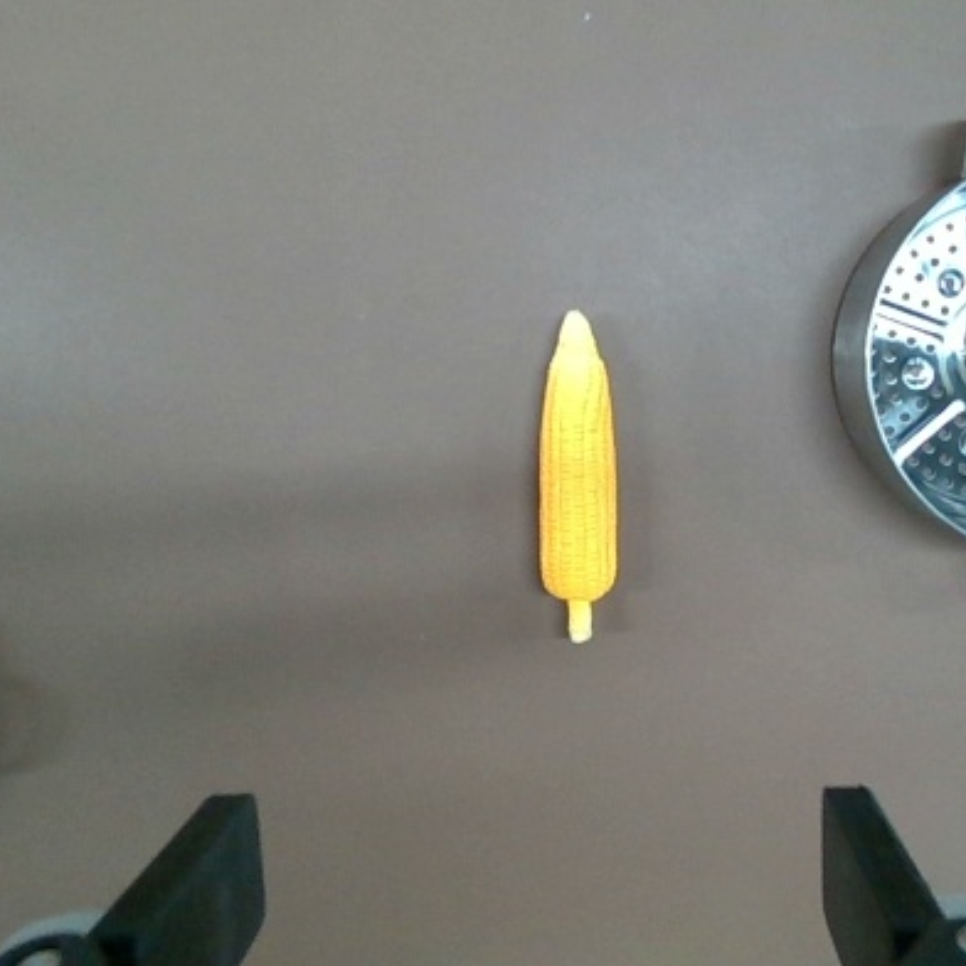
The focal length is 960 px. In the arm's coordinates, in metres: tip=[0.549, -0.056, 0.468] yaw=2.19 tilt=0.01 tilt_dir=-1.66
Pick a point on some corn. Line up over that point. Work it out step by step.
Corn: at (580, 491)
Where the gripper would land: (589, 478)
Gap right in the image ≈ -0.005 m
Gap up in the image ≈ -0.009 m
Image right, in the arm's axes = (cos(yaw), sin(yaw)) = (cos(2.19), sin(2.19)) = (-0.580, 0.814)
Image up, in the arm's axes = (-sin(yaw), cos(yaw)) = (-0.814, -0.580)
Move = gap right × image right + gap up × image up = -0.005 × (-0.580, 0.814) + (-0.009) × (-0.814, -0.580) = (0.010, 0.001) m
Target = tip + move = (0.549, -0.056) + (0.010, 0.001) = (0.559, -0.055) m
Distance to move = √(0.010² + 0.001²) = 0.010 m
Lined up already (within 0.02 m)? 0.010 < 0.02, so yes
